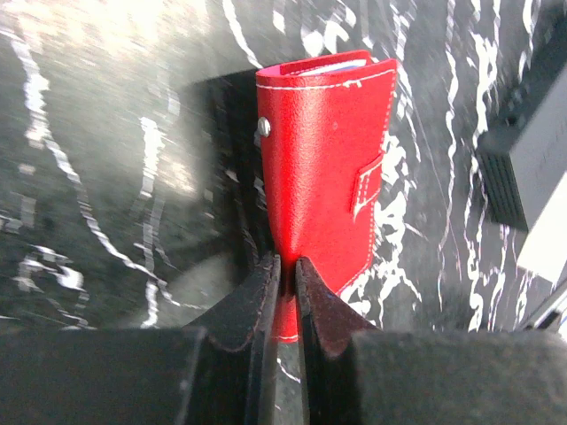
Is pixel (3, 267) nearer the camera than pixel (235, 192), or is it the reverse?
pixel (3, 267)
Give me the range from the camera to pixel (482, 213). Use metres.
0.302
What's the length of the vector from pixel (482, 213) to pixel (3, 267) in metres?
0.307
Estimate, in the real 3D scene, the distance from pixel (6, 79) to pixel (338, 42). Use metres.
0.126
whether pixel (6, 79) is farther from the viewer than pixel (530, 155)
no
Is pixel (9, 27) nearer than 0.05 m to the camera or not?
no
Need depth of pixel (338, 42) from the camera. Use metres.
0.171
